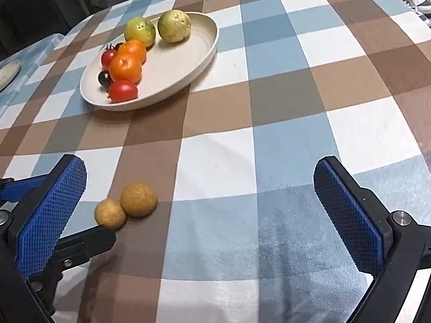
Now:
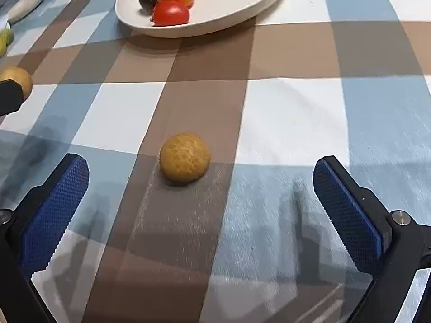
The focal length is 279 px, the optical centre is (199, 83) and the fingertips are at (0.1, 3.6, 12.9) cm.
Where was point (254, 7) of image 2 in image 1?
[186, 78]
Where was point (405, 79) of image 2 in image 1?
[309, 118]
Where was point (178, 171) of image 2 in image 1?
[134, 208]
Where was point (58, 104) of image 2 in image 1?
[42, 169]
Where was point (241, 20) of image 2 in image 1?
[176, 90]
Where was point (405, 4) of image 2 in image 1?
[317, 51]
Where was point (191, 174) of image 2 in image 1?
[143, 210]
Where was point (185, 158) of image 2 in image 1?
[138, 199]
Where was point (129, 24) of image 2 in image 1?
[91, 103]
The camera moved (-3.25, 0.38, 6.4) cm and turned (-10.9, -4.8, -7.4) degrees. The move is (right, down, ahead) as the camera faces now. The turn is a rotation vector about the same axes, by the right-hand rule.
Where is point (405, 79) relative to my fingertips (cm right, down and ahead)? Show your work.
Same point in image 1: (309, 118)
Lens distortion: too large to triangulate
Estimated depth ≈ 15.4 cm
Right of the camera ≈ 14.3 cm
Down from the camera ≈ -0.3 cm
Offset = (right, down, depth) − fingertips = (14.3, -0.3, 15.4) − (0.1, 3.6, 12.9) = (14.2, -3.9, 2.5) cm
Between the fingers? no
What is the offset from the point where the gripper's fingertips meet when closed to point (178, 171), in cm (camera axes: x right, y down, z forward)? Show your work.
Same point in image 1: (134, 208)
Lens distortion: too large to triangulate
Estimated depth ≈ 14.3 cm
Right of the camera ≈ -1.1 cm
Down from the camera ≈ 4.7 cm
Offset = (right, down, depth) − fingertips = (-1.1, 4.7, 14.3) − (0.1, 3.6, 12.9) = (-1.2, 1.1, 1.4) cm
Between the fingers? maybe
